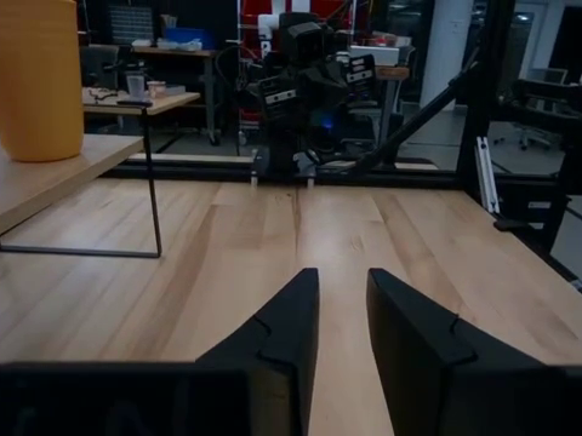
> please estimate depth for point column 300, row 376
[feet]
0.2 ft
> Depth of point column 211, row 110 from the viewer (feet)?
14.5 ft
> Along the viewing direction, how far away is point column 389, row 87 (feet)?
8.2 ft
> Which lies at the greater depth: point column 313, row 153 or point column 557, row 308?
point column 313, row 153
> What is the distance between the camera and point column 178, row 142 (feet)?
14.5 ft
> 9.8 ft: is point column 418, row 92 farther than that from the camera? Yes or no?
yes
